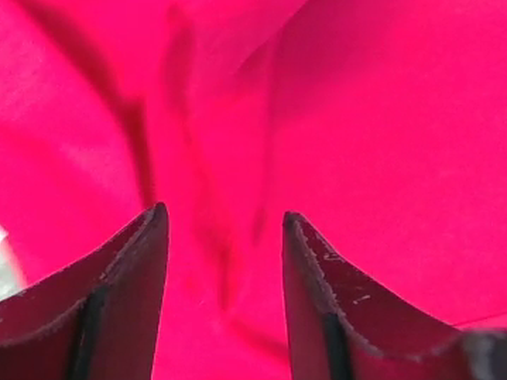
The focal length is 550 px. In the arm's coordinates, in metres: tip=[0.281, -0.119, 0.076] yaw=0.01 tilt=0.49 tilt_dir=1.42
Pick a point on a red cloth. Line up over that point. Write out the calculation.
Red cloth: at (404, 28)
Spot straight below the gripper: (219, 141)
Offset right in the picture ≈ 0.066 m
Offset up in the picture ≈ 0.040 m
Picture right, in the arm's axes = (cos(yaw), sin(yaw)) = (cos(0.01), sin(0.01)) = (1.000, 0.010)
Picture up, in the arm's axes = (-sin(yaw), cos(yaw)) = (-0.010, 1.000)
Move = offset right × picture right + offset up × picture up = 0.066 × (1.000, 0.010) + 0.040 × (-0.010, 1.000) = (0.066, 0.041) m
New position = tip + move = (0.281, -0.119) + (0.066, 0.041) = (0.347, -0.078) m
Distance to move = √(0.066² + 0.041²) = 0.078 m
Lined up already (within 0.02 m)? 0.078 ≥ 0.02, so no
